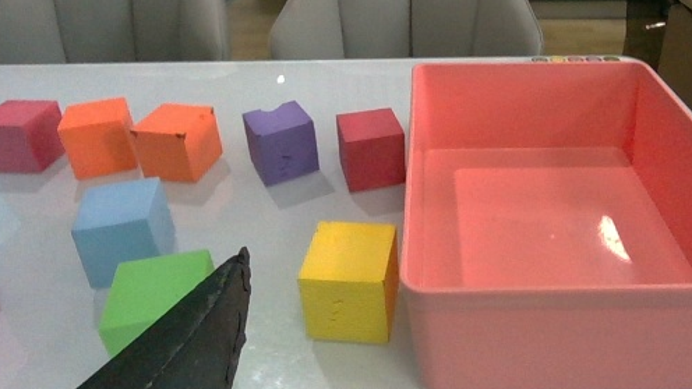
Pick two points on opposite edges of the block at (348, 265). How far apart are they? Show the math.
Real size: about 8.6 cm
Endpoints: (348, 222), (348, 340)
Size in pixels = 340 - 222 = 118 px
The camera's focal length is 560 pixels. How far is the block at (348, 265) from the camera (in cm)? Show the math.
Depth = focal length * real size / size in pixels = 560 * 8.6 / 118 = 40.8 cm
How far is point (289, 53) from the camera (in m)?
0.95
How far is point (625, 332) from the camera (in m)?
0.33
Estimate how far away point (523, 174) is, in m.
0.59
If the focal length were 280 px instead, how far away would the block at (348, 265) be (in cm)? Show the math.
Depth = focal length * real size / size in pixels = 280 * 8.6 / 118 = 20.4 cm
